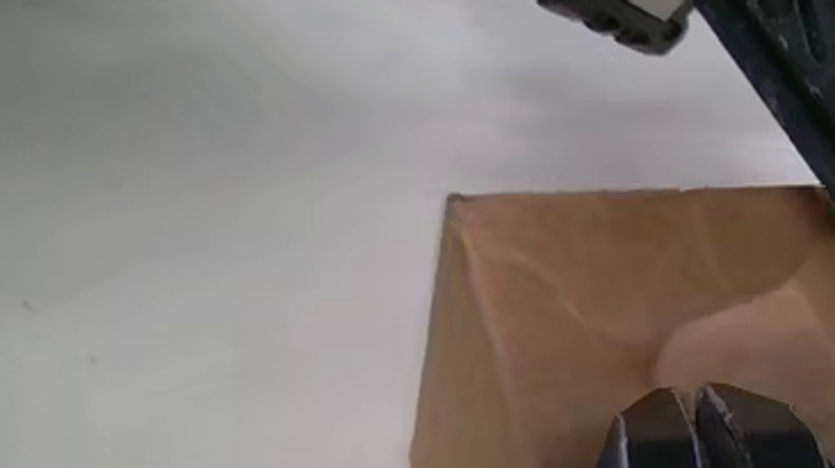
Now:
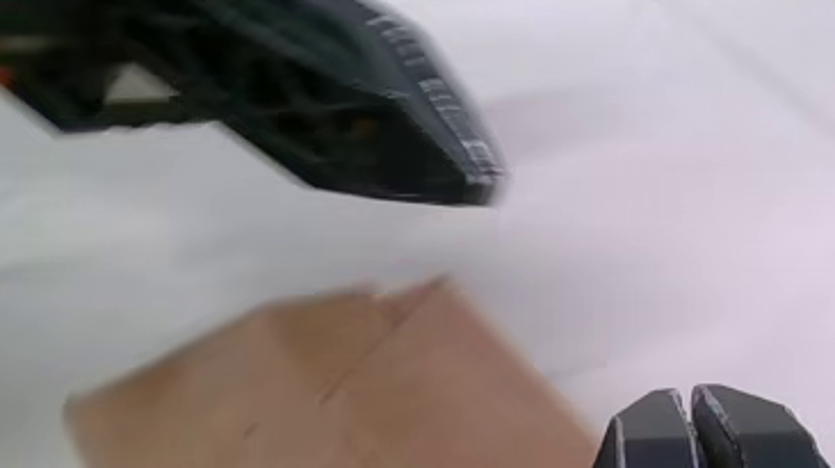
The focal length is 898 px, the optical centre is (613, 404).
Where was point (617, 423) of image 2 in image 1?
on the gripper
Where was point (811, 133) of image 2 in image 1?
out of view
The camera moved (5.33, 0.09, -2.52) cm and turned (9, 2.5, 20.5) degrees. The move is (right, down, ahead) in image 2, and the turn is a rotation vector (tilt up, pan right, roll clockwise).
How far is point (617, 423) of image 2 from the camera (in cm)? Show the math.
Match in image 1: it moves with the camera, so can't triangulate
Estimated depth ≈ 8.0 cm
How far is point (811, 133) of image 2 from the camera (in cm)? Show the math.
Match in image 1: out of view, so can't triangulate
Estimated depth ≈ 32.7 cm
